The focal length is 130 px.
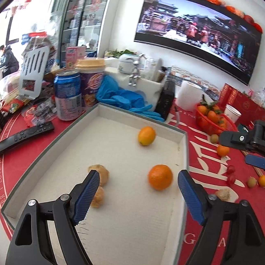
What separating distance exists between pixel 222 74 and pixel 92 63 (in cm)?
196.0

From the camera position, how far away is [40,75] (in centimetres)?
21.3

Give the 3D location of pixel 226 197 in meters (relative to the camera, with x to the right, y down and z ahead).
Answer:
(0.155, 0.105, 0.144)

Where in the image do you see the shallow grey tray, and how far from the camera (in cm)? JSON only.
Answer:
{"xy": [39, 165], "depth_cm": 14.1}

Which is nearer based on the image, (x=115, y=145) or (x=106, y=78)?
(x=115, y=145)

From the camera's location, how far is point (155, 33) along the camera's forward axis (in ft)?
4.411

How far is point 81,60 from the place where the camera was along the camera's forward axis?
0.235 metres

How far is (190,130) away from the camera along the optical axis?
1.087 feet

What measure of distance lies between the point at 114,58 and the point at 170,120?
0.251 metres

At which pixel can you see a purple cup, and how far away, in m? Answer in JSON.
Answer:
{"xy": [90, 81], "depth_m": 0.265}

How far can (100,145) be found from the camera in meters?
0.225

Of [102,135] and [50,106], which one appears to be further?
[50,106]

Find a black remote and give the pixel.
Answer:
(24, 136)

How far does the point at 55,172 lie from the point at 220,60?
6.739 ft

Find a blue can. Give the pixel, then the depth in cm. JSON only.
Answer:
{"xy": [67, 94], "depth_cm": 22.9}

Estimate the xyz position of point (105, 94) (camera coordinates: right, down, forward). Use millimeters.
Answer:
(-69, -95, 303)

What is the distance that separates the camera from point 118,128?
0.272 m

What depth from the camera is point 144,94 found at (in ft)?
1.003

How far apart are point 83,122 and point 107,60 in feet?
0.720

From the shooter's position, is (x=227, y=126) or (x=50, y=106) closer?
(x=50, y=106)

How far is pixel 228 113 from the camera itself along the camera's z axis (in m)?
0.373
